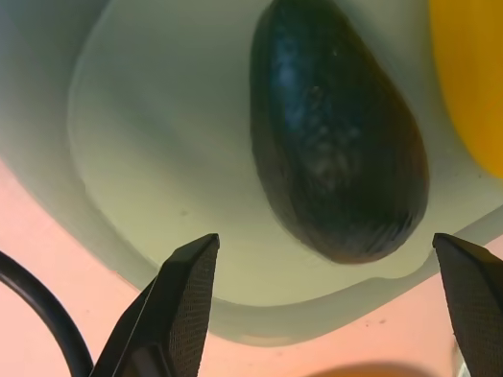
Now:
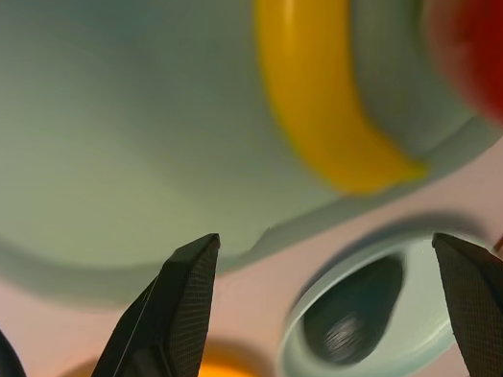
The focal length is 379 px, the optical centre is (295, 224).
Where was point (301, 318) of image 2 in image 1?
hidden
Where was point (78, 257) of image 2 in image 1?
[249, 300]
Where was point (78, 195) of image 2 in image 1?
[248, 240]
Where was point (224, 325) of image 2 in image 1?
[387, 353]
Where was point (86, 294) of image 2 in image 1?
[257, 334]
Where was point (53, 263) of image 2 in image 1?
[228, 308]
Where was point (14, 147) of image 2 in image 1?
[193, 204]
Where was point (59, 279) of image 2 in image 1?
[234, 323]
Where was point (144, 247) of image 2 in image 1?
[309, 283]
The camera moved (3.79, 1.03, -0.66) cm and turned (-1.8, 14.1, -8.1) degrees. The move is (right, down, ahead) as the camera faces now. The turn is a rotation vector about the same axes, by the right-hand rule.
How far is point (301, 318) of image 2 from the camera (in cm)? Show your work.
Match in image 1: hidden, so can't triangulate
Estimated depth: about 26.8 cm
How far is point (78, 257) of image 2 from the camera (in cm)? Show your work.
Match in image 1: (249, 300)
Lens distortion: small
Without the rotation = (249, 300) rotated by (1.8, -14.1, 8.1) degrees = (140, 278)
Shift in x = 140 - 78 = 62 px
Pixels from centre = 140 - 295 = -155 px
Depth = (focal length * move right - pixels from centre * move ahead) / shift = (379 * 3.79 - (-155) * (-0.66)) / 62 = (1436.41 - 102.3) / 62 = 1334.11 / 62 = 21.5 cm
